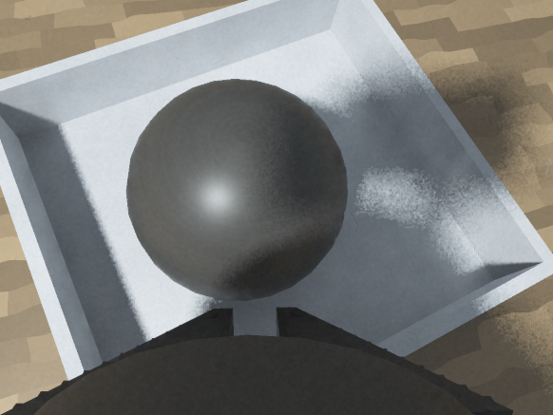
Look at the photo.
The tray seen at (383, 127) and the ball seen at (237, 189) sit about 4.3 in from each other.
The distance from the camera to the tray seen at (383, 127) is 7.7 in.
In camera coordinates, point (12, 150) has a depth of 6.0 in.
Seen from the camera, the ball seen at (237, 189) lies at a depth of 4.2 in.
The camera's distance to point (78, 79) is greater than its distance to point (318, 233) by 1.7 in.
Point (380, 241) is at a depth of 6.9 in.
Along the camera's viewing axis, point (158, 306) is 6.2 in out.
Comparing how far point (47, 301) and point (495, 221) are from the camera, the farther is point (495, 221).
